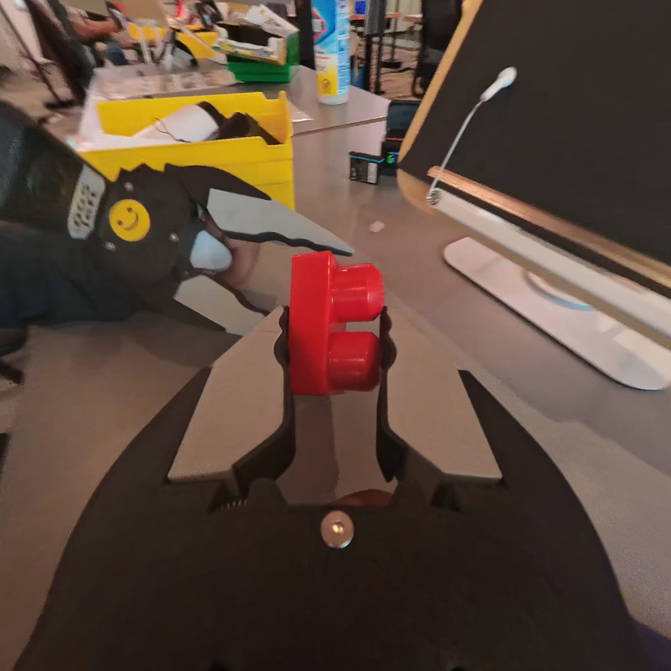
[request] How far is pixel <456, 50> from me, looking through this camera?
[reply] Approximately 23.0 cm
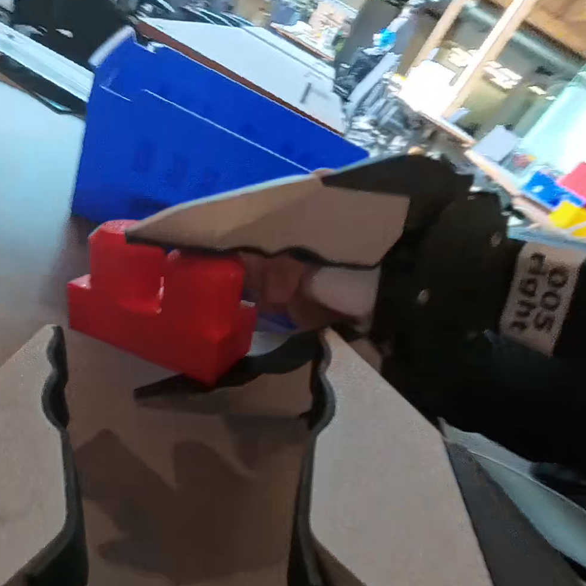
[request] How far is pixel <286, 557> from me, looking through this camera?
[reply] Approximately 20.7 cm
